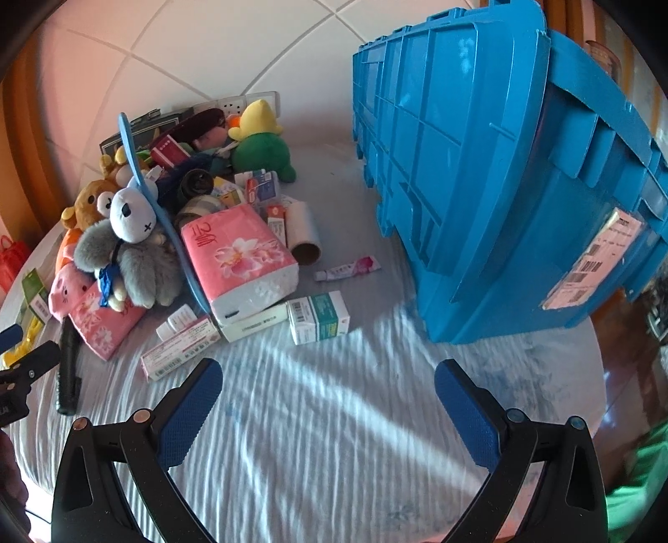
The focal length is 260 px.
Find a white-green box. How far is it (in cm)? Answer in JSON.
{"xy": [316, 317], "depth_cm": 25.3}
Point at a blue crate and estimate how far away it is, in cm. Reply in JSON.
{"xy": [481, 214], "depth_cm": 12.1}
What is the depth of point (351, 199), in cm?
47.1
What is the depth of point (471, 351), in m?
0.264
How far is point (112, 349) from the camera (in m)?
0.233
